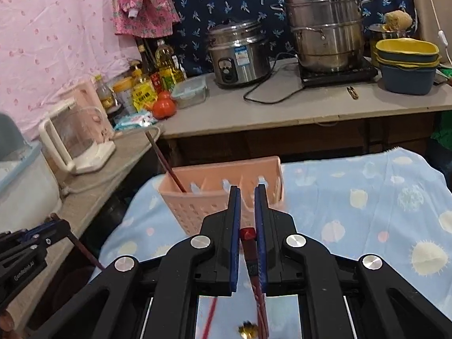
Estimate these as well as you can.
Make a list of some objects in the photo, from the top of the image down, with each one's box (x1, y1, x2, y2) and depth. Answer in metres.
silver rice cooker: [208, 20, 270, 88]; 0.920 m
yellow plastic basin: [376, 38, 439, 63]; 0.708 m
cooking oil bottle: [155, 40, 185, 91]; 1.078 m
blue plastic basin: [380, 62, 437, 95]; 0.608 m
cooking oil bottle: [95, 74, 116, 113]; 0.970 m
pink plastic basket: [158, 156, 284, 235]; 0.321 m

